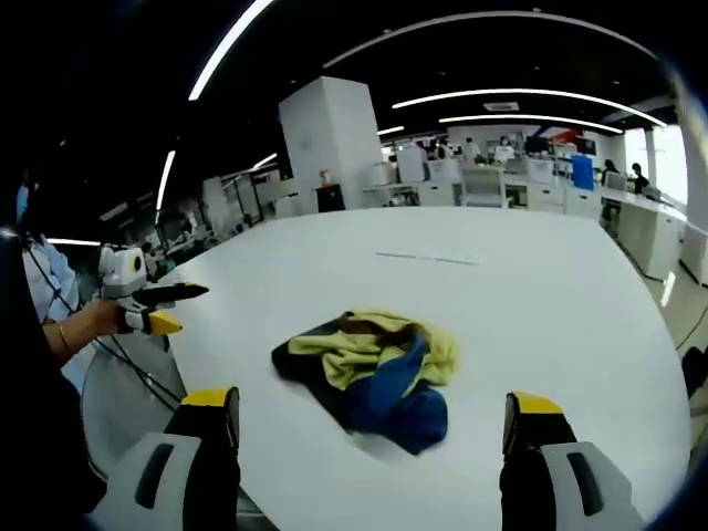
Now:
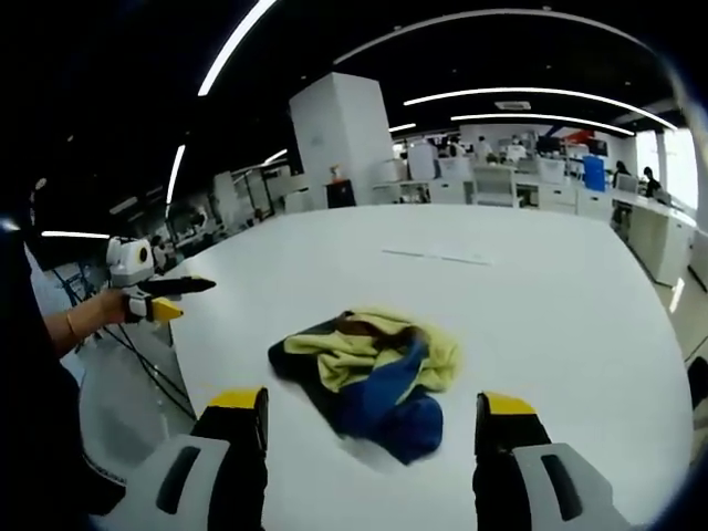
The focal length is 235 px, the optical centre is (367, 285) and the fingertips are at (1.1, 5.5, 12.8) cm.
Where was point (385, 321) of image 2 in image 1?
[387, 319]
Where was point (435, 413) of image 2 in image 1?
[439, 405]
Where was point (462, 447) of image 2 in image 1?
[468, 437]
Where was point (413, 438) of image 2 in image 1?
[419, 429]
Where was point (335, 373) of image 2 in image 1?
[341, 371]
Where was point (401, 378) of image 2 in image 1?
[405, 373]
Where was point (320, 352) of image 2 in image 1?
[324, 351]
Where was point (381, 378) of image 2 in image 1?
[385, 374]
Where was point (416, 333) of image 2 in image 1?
[417, 330]
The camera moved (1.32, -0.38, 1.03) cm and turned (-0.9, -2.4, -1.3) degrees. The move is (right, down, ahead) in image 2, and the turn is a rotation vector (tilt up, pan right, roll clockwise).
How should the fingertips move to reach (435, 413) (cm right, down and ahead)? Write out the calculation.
Match in image 1: (439, 405)
Lens distortion: large, but it has little effect on this depth
With the camera's turn undone = (439, 405) rotated by (0.9, 2.4, 1.3) degrees = (447, 404)
Disparity in x = 447 − 435 = 12 px
Pixels from centre = 447 − 367 = 80 px
Depth = (focal length × move right − pixels from centre × move ahead) ÷ disparity = (235 × 1.32 − 80 × 1.03) ÷ 12 = (310.2 − 82.4) ÷ 12 = 227.8 ÷ 12 = 19.0 cm
Right of the camera ≈ 6.4 cm
Down from the camera ≈ 12.0 cm
From the fingertips = (right, down, depth) − fingertips = (6.4, 12.0, 19.0) − (1.1, 5.5, 12.8) = (5.3, 6.5, 6.2) cm
Between the fingers? no
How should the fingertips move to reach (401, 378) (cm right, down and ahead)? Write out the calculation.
Match in image 1: (405, 373)
Lens distortion: small
With the camera's turn undone = (405, 373) rotated by (0.9, 2.4, 1.3) degrees = (413, 370)
Disparity in x = 413 − 401 = 12 px
Pixels from centre = 413 − 367 = 46 px
Depth = (focal length × move right − pixels from centre × move ahead) ÷ disparity = (235 × 1.32 − 46 × 1.03) ÷ 12 = (310.2 − 47.38) ÷ 12 = 262.82 ÷ 12 = 21.9 cm
Right of the camera ≈ 3.5 cm
Down from the camera ≈ 9.3 cm
From the fingertips = (right, down, depth) − fingertips = (3.5, 9.3, 21.9) − (1.1, 5.5, 12.8) = (2.4, 3.8, 9.1) cm
Between the fingers? no
